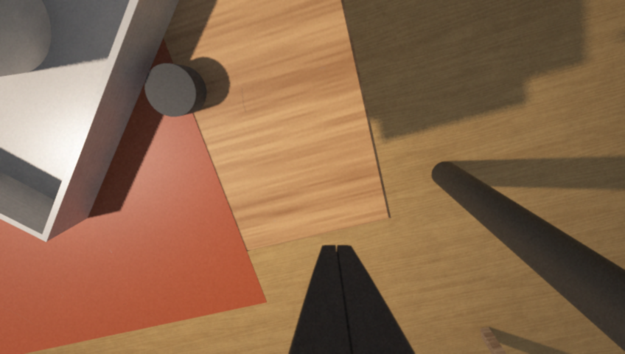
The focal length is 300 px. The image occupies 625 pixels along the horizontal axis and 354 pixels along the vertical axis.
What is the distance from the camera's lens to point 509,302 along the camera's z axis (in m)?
1.210

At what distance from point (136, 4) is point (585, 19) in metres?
1.245

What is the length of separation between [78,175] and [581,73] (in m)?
1.297

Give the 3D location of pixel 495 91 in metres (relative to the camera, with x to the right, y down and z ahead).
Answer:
(0.599, -0.281, 0.965)

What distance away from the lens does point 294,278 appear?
121.2 centimetres

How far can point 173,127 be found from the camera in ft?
0.649

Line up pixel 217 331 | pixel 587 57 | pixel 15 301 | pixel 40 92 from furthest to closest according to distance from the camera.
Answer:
1. pixel 217 331
2. pixel 587 57
3. pixel 15 301
4. pixel 40 92

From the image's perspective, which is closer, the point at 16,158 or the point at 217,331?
the point at 16,158

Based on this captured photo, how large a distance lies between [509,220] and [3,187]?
0.765 meters

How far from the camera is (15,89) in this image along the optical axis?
0.191 m

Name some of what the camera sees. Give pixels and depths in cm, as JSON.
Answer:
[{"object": "cap", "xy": [175, 89], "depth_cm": 17.3}]

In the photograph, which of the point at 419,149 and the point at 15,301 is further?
the point at 419,149

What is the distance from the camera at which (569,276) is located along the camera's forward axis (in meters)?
0.467

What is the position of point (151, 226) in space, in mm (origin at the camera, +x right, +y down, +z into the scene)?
(-121, 37, 221)

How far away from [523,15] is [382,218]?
3.425 feet

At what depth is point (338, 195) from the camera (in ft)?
0.685

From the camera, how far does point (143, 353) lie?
1.366m

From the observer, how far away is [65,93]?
0.191 metres
